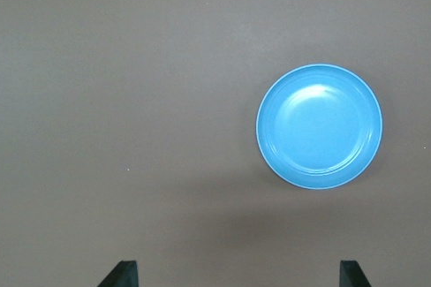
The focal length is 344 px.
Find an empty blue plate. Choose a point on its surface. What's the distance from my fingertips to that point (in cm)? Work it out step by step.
Where the fingertips would meet: at (240, 268), depth ≈ 16.4 cm
Empty blue plate: at (319, 125), depth ≈ 55.3 cm
Ahead = object depth − fingertip depth = 55.3 − 16.4 = 38.9 cm
Right of the fingertips ≈ 10.5 cm
Down from the fingertips ≈ -8.3 cm
Total distance = √(ahead² + right² + down²) = √(38.9² + 10.5² + (-8.3)²) = 41.1 cm
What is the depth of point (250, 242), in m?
0.585
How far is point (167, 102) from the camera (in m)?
0.560
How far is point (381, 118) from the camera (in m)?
0.531
